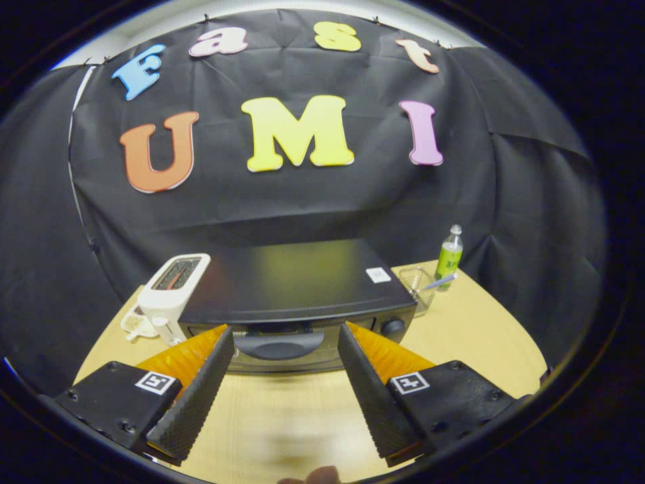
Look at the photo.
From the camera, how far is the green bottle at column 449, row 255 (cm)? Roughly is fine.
49 cm.
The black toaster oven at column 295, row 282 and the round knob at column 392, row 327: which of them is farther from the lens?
The black toaster oven.
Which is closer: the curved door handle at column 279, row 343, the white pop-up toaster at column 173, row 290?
The curved door handle.
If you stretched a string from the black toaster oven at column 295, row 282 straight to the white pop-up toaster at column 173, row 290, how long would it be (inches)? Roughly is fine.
9 in.
